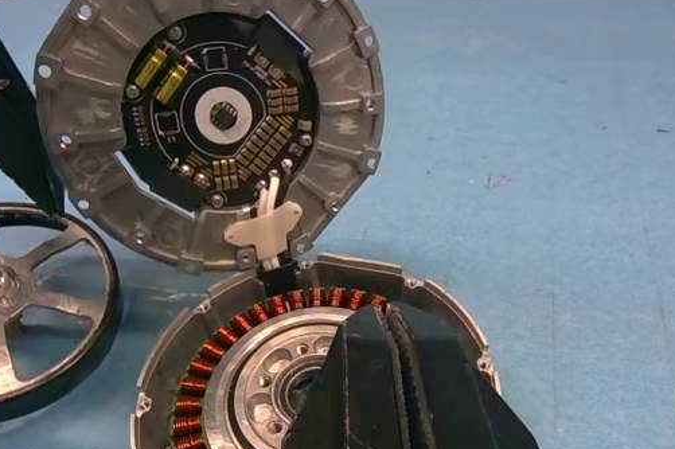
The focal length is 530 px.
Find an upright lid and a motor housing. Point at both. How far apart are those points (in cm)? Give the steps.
Upright lid: pixel (209, 101), depth ≈ 14.9 cm
Motor housing: pixel (221, 437), depth ≈ 14.3 cm
Difference across the image ≈ 9.3 cm
Depth difference = 14.9 - 14.3 = 0.6 cm
Distance = sqrt(difference across the image^2 + depth difference^2) = sqrt(9.3^2 + 0.6^2) = 9.3 cm
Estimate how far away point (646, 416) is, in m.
0.163
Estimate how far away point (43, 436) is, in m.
0.181
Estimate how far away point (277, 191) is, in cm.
16.3
